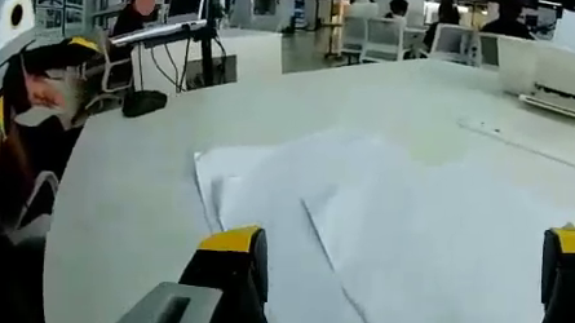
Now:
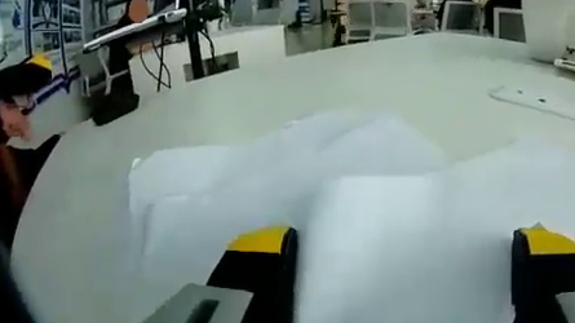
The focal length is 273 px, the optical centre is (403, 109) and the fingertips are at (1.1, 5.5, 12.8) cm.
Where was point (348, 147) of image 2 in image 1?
[338, 162]
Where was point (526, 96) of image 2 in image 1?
[486, 126]
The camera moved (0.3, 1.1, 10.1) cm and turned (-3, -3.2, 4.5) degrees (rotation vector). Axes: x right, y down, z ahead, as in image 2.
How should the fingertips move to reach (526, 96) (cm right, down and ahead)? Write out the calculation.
In image 1: (486, 126)
Lens distortion: too large to triangulate
Estimated depth ≈ 32.3 cm
Right of the camera ≈ 15.6 cm
Down from the camera ≈ -1.7 cm
Offset = (right, down, depth) − fingertips = (15.6, -1.7, 32.3) − (1.1, 5.5, 12.8) = (14.5, -7.2, 19.5) cm
Is that point where the fingertips would close? no
